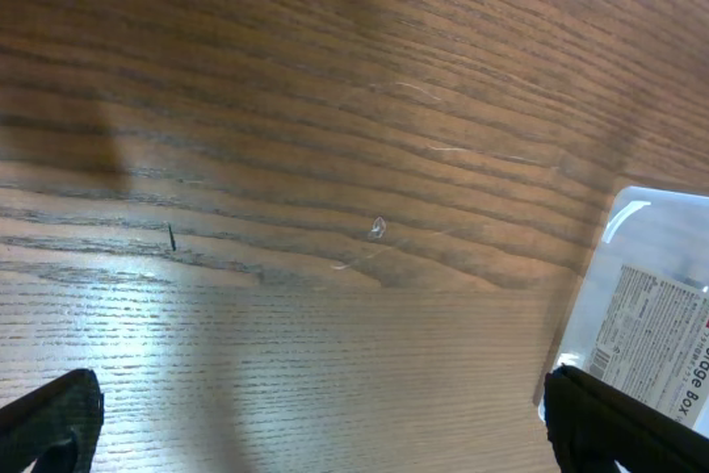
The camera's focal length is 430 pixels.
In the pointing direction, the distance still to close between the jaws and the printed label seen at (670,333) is 9.6 cm.
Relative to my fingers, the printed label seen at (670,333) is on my right.
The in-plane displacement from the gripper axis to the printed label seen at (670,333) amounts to 16.4 cm right and 6.2 cm down.
